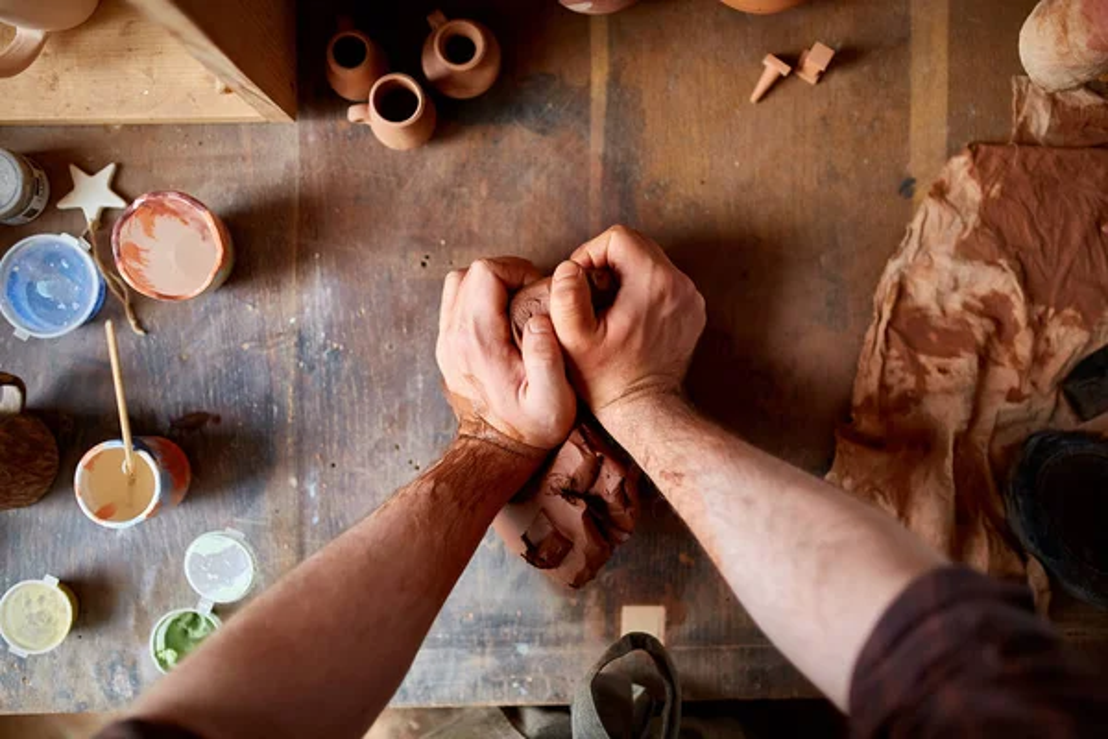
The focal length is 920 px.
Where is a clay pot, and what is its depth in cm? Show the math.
Location: (460, 58)
Opposite edges: (433, 13), (482, 91)
Apparent span = √((482 − 433)² + (91 − 13)²) = 92 px
Physical span ≈ 6.6 cm
Distance = focal length × physical span / apparent span = 920 × 6.6 / 92 = 66.0 cm
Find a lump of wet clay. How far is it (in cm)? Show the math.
Location: (571, 479)
Opposite edges: (549, 279), (575, 586)
Apparent span = √((575 − 549)² + (586 − 279)²) = 308 px
Physical span ≈ 21.0 cm
Distance = focal length × physical span / apparent span = 920 × 21.0 / 308 = 62.7 cm
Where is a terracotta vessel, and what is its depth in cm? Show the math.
Location: (172, 246)
Opposite edges: (113, 226), (231, 266)
Apparent span = √((231 − 113)² + (266 − 226)²) = 125 px
Physical span ≈ 9.0 cm
Distance = focal length × physical span / apparent span = 920 × 9.0 / 125 = 66.2 cm
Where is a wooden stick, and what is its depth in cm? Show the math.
Location: (120, 398)
Opposite edges: (108, 320), (132, 473)
Apparent span = √((132 − 108)² + (473 − 320)²) = 155 px
Physical span ≈ 11.0 cm
Distance = focal length × physical span / apparent span = 920 × 11.0 / 155 = 65.3 cm
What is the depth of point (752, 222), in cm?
69.6
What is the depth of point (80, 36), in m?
0.67
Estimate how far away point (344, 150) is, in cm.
69.8
